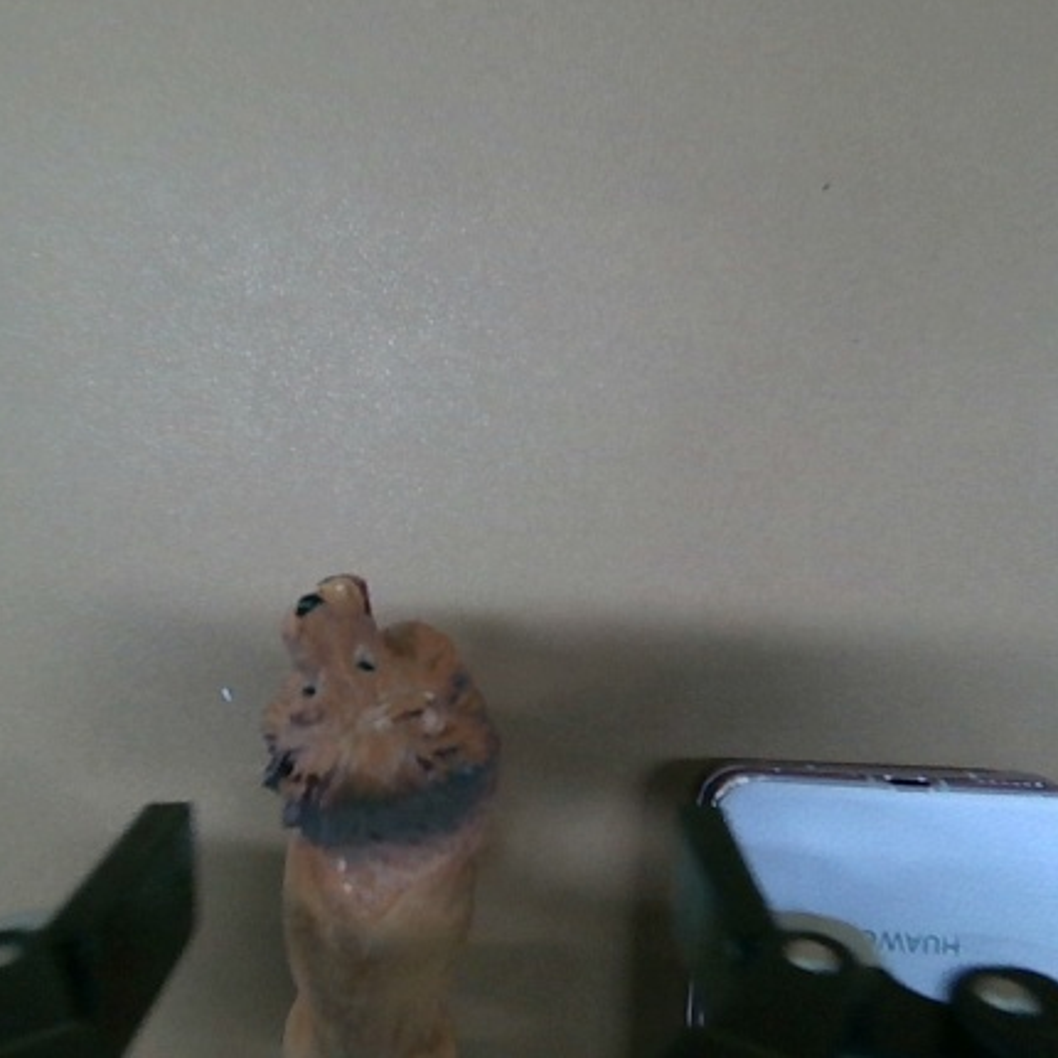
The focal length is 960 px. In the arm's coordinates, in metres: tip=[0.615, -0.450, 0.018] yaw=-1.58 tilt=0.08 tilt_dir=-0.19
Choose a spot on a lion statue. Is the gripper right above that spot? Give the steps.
Lion statue: pixel (370, 825)
Spot straight below the gripper: (435, 838)
Gap right in the picture ≈ -0.006 m
Gap up in the picture ≈ 0.017 m
Picture right, in the arm's axes = (cos(yaw), sin(yaw)) = (cos(-1.58), sin(-1.58)) = (-0.009, -1.000)
Picture up, in the arm's axes = (-sin(yaw), cos(yaw)) = (1.000, -0.009)
Move = gap right · picture right + gap up · picture up = -0.006 · (-0.009, -1.000) + 0.017 · (1.000, -0.009) = (0.017, 0.006) m
New position = tip + move = (0.615, -0.450) + (0.017, 0.006) = (0.632, -0.444) m
Distance to move = √(0.017² + 0.006²) = 0.018 m
Lined up (within 0.02 m)? 0.018 < 0.02, so yes
